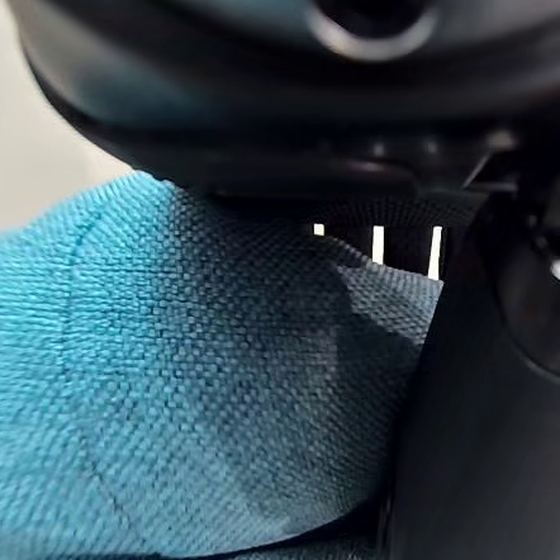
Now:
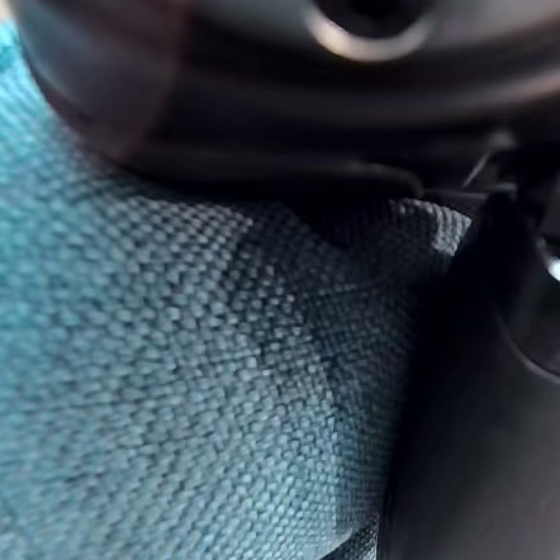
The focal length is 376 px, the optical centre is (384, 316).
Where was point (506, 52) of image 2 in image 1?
on the gripper
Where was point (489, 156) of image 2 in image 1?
on the gripper
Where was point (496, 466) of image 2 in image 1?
on the gripper
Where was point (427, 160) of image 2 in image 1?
on the gripper
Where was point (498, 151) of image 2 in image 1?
on the gripper
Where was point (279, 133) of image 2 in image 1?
on the gripper
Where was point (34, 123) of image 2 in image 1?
out of view
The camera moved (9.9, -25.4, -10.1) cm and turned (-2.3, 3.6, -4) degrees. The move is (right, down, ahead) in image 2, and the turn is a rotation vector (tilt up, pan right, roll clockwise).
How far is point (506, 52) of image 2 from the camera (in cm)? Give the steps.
In image 1: it moves with the camera, so can't triangulate
Estimated depth ≈ 4.0 cm
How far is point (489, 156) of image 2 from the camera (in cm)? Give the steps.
In image 1: it moves with the camera, so can't triangulate
Estimated depth ≈ 5.5 cm
